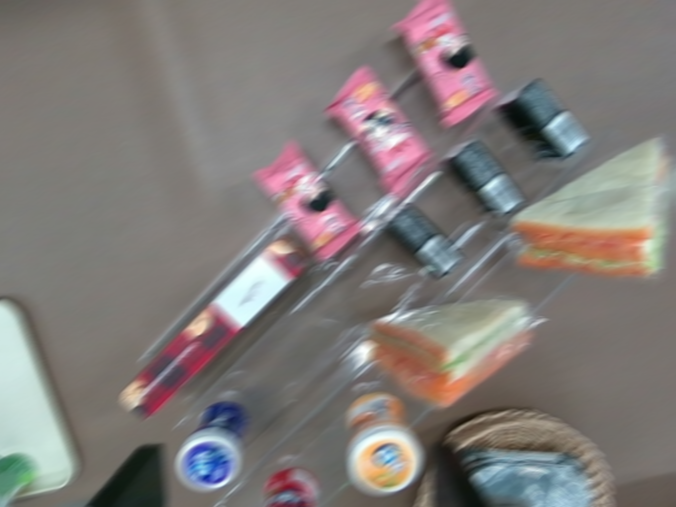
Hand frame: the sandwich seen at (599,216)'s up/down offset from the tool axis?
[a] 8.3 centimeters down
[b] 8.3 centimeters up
b
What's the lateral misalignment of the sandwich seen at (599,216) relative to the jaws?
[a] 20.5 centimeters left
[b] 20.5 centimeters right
b
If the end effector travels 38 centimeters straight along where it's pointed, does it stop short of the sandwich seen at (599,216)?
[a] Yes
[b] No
b
